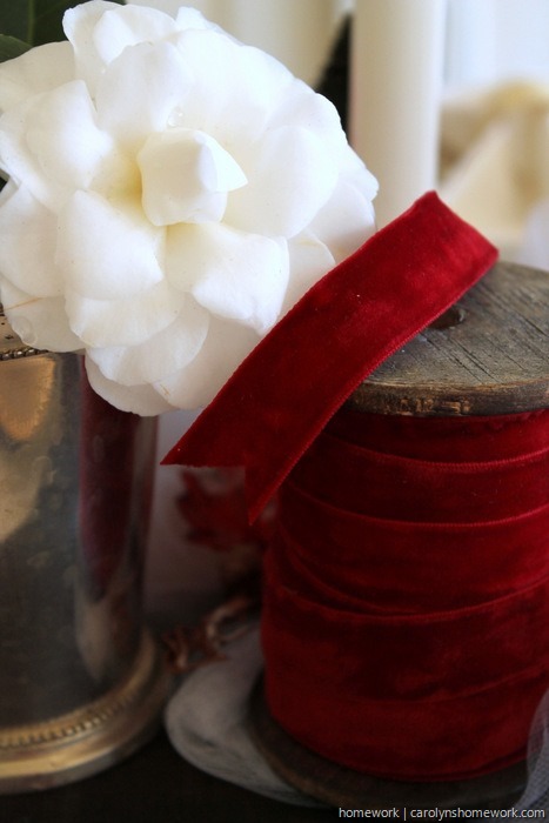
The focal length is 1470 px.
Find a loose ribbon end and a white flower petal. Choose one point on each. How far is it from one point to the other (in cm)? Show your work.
Loose ribbon end: at (334, 345), depth ≈ 37.2 cm
White flower petal: at (231, 87), depth ≈ 36.7 cm
Gap in the image plane ≈ 6.9 cm
Depth gap = 37.2 - 36.7 = 0.5 cm
Straight-line distance = √(gap in the image plane² + depth gap²) = √(6.9² + 0.5²) = 6.9 cm
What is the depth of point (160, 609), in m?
0.52
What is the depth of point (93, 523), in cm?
41.8
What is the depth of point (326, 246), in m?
0.39
